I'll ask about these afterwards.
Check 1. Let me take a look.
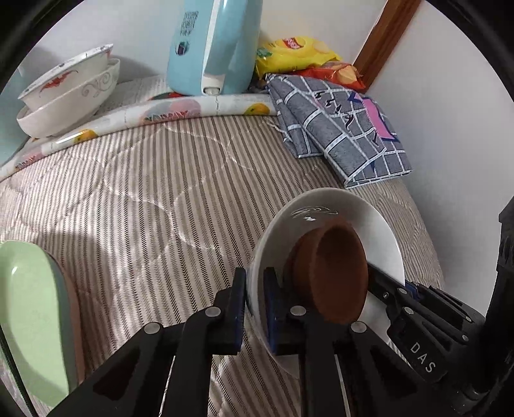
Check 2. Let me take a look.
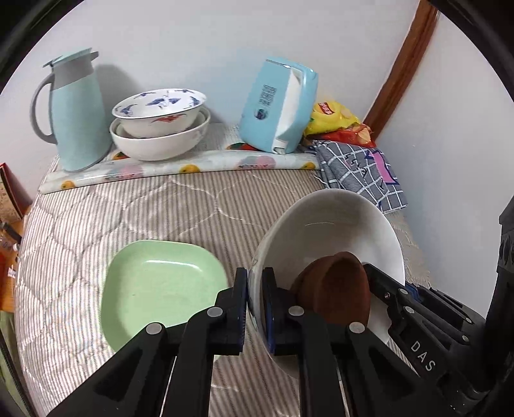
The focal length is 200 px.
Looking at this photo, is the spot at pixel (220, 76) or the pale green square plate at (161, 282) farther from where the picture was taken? Of the spot at pixel (220, 76) and the pale green square plate at (161, 282), the one with the larger depth is the spot at pixel (220, 76).
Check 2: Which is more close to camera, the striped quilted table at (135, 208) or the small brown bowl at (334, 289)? Of the striped quilted table at (135, 208) and the small brown bowl at (334, 289), the one in front from the camera's view is the small brown bowl.
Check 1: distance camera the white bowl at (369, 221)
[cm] Seen from the camera, the white bowl at (369, 221) lies at a depth of 13.3 centimeters.
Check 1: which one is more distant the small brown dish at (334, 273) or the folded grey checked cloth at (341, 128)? Of the small brown dish at (334, 273) and the folded grey checked cloth at (341, 128), the one sitting further away is the folded grey checked cloth.
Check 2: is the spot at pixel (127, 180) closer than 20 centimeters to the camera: No.
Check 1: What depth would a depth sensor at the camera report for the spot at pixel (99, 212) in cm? By my estimate, the spot at pixel (99, 212) is 15.2 centimeters from the camera.
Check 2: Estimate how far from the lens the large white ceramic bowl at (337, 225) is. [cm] Seen from the camera, the large white ceramic bowl at (337, 225) lies at a depth of 13.9 centimeters.
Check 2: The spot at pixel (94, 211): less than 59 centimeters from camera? Yes.
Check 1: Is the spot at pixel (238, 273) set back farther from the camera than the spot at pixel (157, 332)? Yes.
